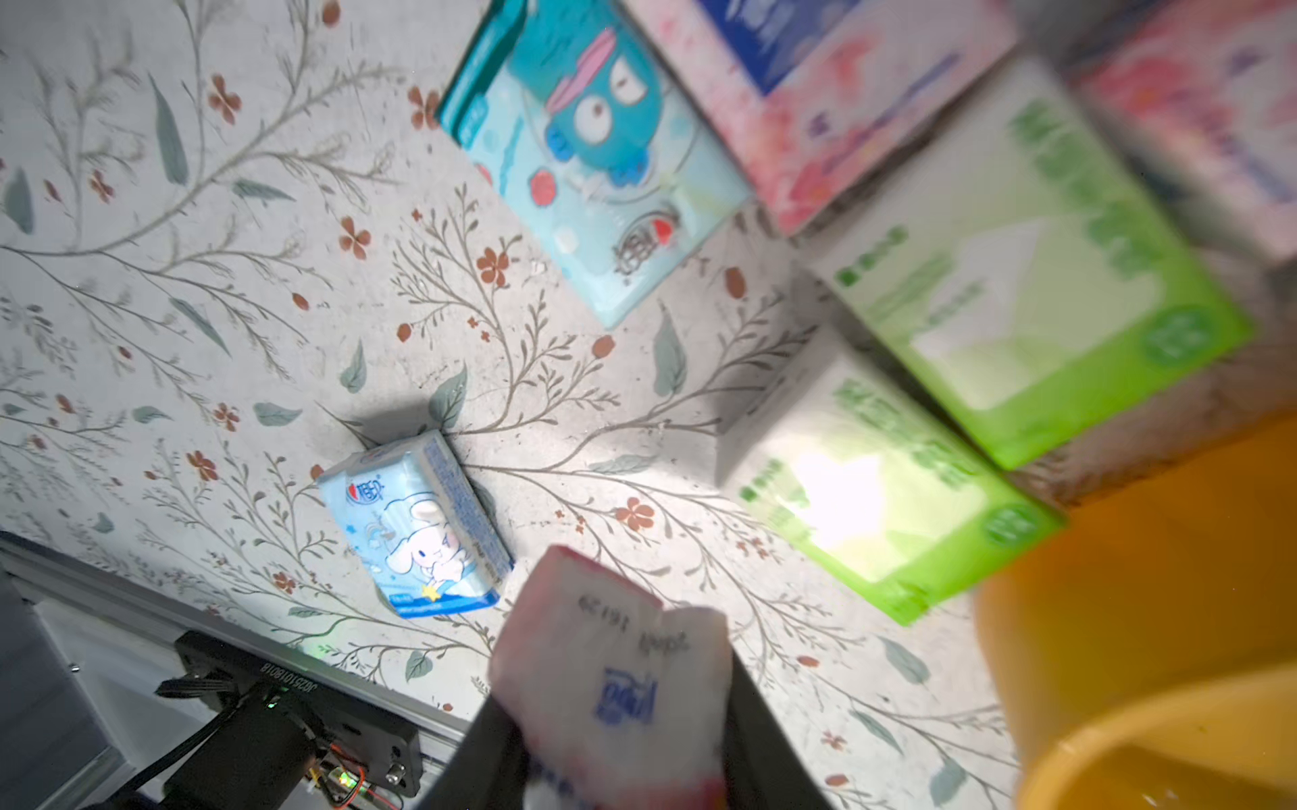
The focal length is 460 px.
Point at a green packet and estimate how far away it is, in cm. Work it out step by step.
Location: (840, 462)
Opposite edges: (822, 566), (939, 422)
Apparent size = sqrt((939 - 822)**2 + (566 - 422)**2) = 186 px
True size ~ 5.2 cm
Depth = focal length * true size / apparent size = 460 * 5.2 / 186 = 12.9 cm
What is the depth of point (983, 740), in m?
0.185
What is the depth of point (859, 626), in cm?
18.1
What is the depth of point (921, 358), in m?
0.111
